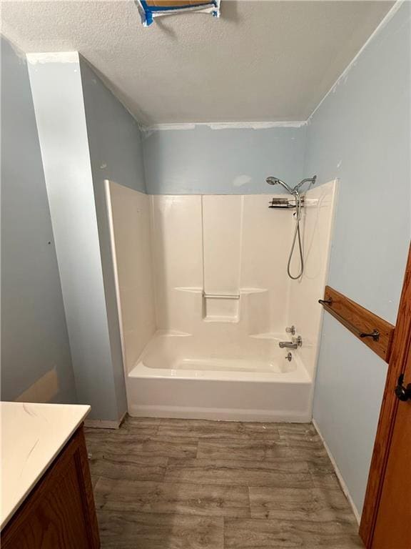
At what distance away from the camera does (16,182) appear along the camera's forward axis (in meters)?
1.19

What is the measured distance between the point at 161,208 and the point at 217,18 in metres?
1.46

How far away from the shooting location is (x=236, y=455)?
4.99 ft

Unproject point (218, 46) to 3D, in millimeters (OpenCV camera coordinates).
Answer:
(67, -1146, 1154)

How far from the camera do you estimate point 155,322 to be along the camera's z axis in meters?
2.48

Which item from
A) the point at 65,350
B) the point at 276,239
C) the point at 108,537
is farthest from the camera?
the point at 276,239

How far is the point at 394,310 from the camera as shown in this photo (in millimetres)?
923

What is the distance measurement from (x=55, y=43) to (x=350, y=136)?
5.30 feet

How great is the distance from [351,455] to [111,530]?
51.2 inches

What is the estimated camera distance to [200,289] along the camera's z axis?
2.44m

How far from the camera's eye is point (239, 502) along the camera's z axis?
4.14ft

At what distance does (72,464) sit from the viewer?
0.82 metres

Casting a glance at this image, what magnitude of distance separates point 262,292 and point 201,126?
5.51 ft

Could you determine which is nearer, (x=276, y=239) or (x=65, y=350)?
(x=65, y=350)

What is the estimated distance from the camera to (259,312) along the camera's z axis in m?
2.41

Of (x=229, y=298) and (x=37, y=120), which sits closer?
(x=37, y=120)

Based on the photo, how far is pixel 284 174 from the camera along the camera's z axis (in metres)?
2.15

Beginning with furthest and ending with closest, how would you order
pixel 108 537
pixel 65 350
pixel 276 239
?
pixel 276 239 → pixel 65 350 → pixel 108 537

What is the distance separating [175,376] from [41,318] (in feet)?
3.25

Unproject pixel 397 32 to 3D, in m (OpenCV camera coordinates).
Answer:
(0.77, -0.97, 0.92)

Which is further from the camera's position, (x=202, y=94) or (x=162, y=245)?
(x=162, y=245)

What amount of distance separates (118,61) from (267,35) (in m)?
0.80

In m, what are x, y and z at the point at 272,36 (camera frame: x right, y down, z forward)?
(0.32, -1.13, 1.09)
